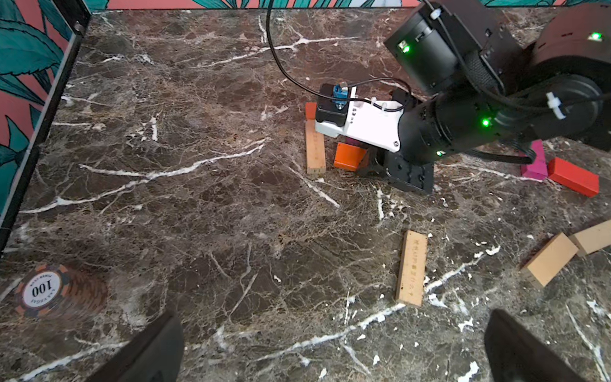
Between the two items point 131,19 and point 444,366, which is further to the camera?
point 131,19

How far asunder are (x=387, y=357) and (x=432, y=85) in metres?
0.255

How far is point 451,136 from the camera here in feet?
0.852

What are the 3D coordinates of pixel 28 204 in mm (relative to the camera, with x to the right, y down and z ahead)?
(-315, 12, 387)

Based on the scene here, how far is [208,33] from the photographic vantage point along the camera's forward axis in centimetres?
51.9

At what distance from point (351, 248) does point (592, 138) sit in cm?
24.9

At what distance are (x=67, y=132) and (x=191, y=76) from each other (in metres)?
0.172

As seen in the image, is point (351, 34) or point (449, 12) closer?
point (449, 12)

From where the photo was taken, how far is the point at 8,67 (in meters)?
0.436

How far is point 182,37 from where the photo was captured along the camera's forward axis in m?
0.512

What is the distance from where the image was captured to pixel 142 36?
0.510 m

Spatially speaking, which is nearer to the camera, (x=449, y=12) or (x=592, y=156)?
(x=449, y=12)

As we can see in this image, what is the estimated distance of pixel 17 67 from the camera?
1.478 ft

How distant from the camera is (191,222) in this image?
1.259 ft

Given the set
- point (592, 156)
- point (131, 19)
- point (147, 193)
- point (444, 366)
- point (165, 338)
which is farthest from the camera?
point (131, 19)

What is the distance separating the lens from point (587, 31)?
0.165 metres

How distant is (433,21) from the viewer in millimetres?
208

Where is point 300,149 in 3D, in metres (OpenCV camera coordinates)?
(-0.006, -0.055, 0.428)

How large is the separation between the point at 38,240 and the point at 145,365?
1.236ft

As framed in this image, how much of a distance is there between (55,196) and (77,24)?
341 millimetres

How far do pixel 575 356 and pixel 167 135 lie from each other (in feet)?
1.774

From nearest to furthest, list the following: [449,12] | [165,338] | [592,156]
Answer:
[165,338]
[449,12]
[592,156]

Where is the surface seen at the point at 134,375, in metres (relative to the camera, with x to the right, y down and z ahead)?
(-0.040, 0.041, 0.084)
